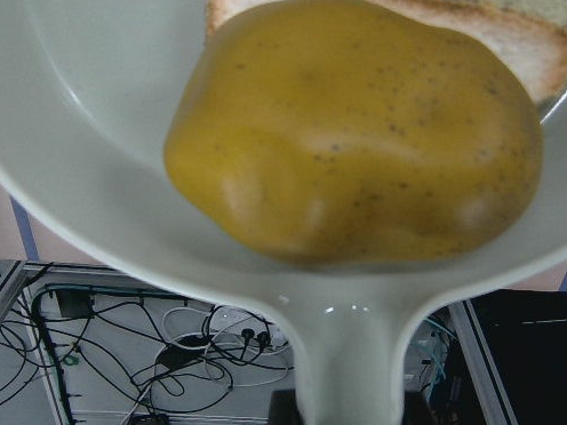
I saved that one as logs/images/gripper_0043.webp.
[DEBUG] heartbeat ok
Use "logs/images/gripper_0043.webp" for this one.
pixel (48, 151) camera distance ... 16 centimetres
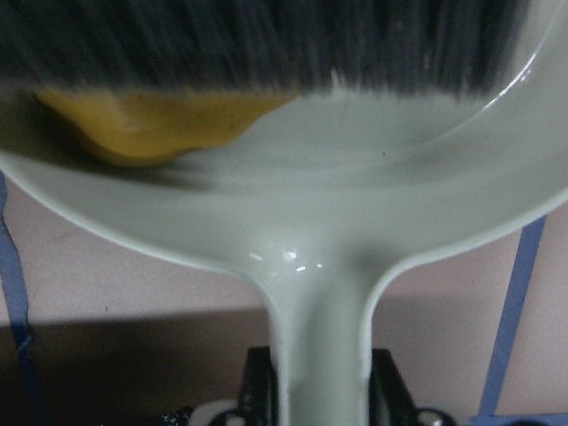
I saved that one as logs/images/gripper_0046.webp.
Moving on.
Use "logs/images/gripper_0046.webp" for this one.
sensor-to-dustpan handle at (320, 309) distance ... 14 centimetres
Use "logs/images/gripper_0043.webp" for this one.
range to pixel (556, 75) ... 17 centimetres
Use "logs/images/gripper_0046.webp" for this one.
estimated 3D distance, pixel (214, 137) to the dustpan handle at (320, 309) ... 6 centimetres
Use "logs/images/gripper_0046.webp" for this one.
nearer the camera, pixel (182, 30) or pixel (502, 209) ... pixel (182, 30)
